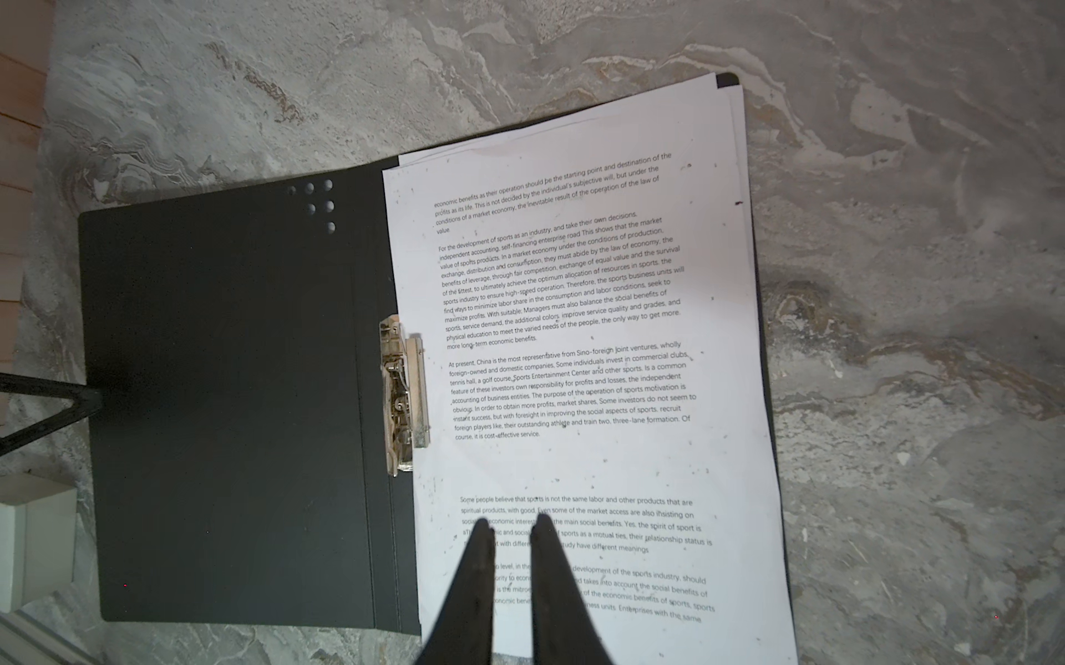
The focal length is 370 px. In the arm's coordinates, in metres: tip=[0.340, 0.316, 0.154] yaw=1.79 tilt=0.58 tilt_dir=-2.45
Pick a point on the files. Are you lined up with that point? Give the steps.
Files: pixel (605, 403)
Going straight down, the gripper lands at: (570, 425)
Error right in the image ~ 0.020 m
Error up in the image ~ 0.013 m
Image right, in the arm's axes = (cos(yaw), sin(yaw)) = (cos(1.79), sin(1.79)) = (-0.217, 0.976)
Image up, in the arm's axes = (-sin(yaw), cos(yaw)) = (-0.976, -0.217)
Move = error right * image right + error up * image up = 0.020 * (-0.217, 0.976) + 0.013 * (-0.976, -0.217) = (-0.017, 0.017) m
Target = tip + move = (0.340, 0.316) + (-0.017, 0.017) = (0.323, 0.333) m
Length of the move = sqrt((-0.017)**2 + 0.017**2) = 0.024 m
Lined up (within 0.02 m)? 0.024 >= 0.02, so no
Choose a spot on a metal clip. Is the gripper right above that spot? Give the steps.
Metal clip: pixel (404, 391)
Going straight down, the gripper lands at: (570, 425)
Error right in the image ~ -0.112 m
Error up in the image ~ 0.017 m
Image right, in the arm's axes = (cos(yaw), sin(yaw)) = (cos(1.79), sin(1.79)) = (-0.217, 0.976)
Image up, in the arm's axes = (-sin(yaw), cos(yaw)) = (-0.976, -0.217)
Move = error right * image right + error up * image up = -0.112 * (-0.217, 0.976) + 0.017 * (-0.976, -0.217) = (0.008, -0.113) m
Target = tip + move = (0.340, 0.316) + (0.008, -0.113) = (0.348, 0.203) m
Length of the move = sqrt(0.008**2 + (-0.113)**2) = 0.113 m
Lined up (within 0.02 m)? 0.113 >= 0.02, so no
